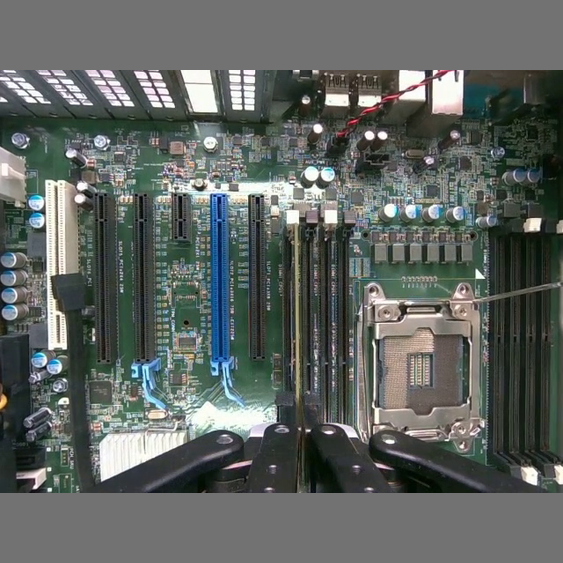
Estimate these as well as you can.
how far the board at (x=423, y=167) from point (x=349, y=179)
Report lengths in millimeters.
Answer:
~42 millimeters
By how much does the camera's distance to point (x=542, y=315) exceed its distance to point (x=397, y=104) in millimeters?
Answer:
32 millimeters farther.
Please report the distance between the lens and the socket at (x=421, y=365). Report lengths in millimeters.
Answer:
That's 204 millimeters.
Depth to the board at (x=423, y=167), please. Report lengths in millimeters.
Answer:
The board at (x=423, y=167) sits about 197 millimeters away.
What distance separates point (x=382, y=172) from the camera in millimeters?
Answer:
It's 202 millimeters away.
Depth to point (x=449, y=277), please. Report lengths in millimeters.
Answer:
Depth: 206 millimeters.
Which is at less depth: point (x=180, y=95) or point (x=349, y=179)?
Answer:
That would be point (x=180, y=95).
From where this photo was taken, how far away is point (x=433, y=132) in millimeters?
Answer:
Roughly 195 millimeters from the viewpoint.
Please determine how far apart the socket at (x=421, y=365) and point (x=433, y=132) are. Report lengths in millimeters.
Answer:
135 millimeters
